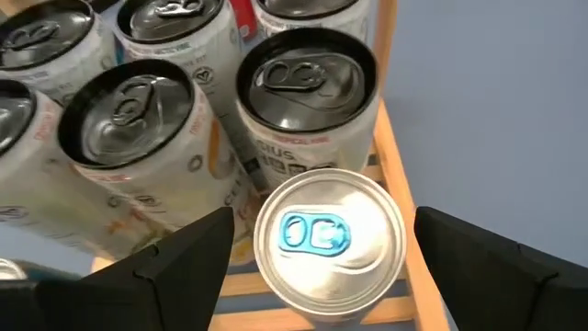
Operator: Suppose a lens blur is added that grows stronger with distance from the camera. Which of the silver-and-blue canned beverage at (329, 239) or the small silver can at (342, 15) would be more blurred?
A. the small silver can
B. the silver-and-blue canned beverage
Robot: A.
Operator: Turn the image a quarter turn counterclockwise. Which of the silver-and-blue canned beverage at (329, 239) or the small silver can at (342, 15) would then be further left?
A. the small silver can
B. the silver-and-blue canned beverage
Robot: A.
